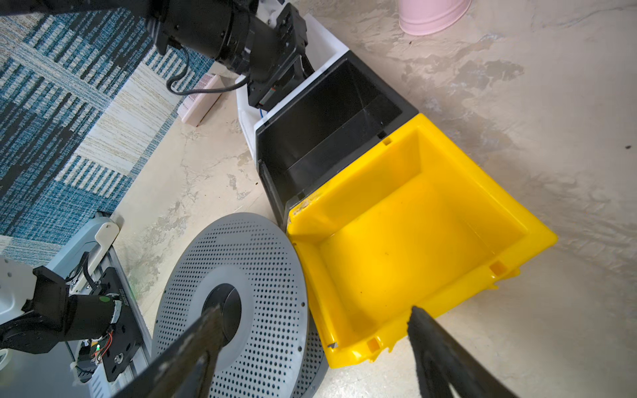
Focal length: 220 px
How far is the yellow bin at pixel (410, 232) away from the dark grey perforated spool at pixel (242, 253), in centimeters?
17.5 centimeters
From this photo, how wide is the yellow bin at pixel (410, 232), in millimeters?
165 millimeters
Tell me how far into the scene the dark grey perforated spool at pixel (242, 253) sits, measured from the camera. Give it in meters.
0.236 meters
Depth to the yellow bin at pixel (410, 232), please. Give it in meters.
0.229 meters
